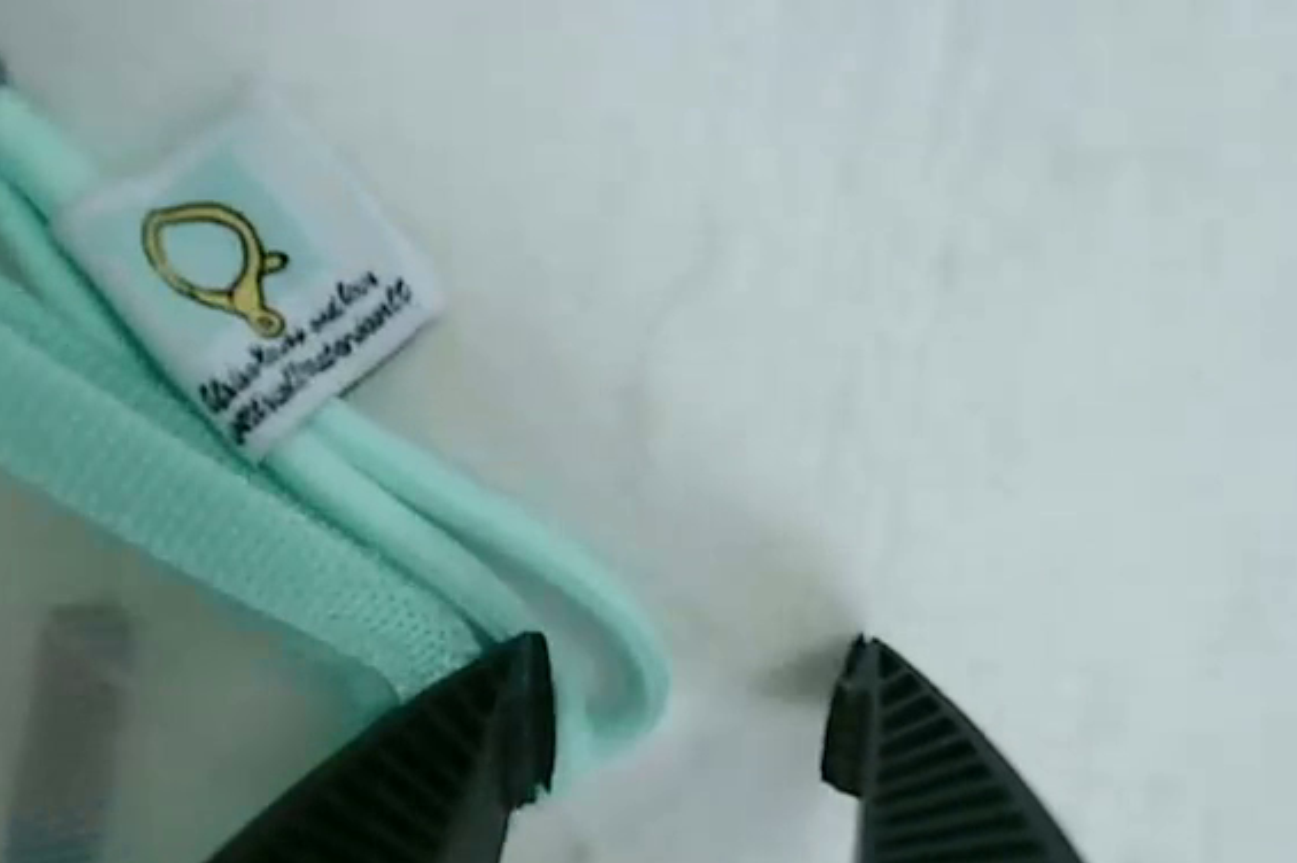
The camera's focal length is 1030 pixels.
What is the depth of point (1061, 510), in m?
0.144
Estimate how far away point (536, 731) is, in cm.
12.9
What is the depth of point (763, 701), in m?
0.150
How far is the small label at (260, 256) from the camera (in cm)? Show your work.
Actual size ≈ 3.3 cm
Edges: (149, 347), (354, 180)
Size in the image = √((354 − 149)² + (347 − 180)²) = 264 px
Distance = focal length × actual size ÷ size in the image = 1030 × 3.3 ÷ 264 = 12.9 cm
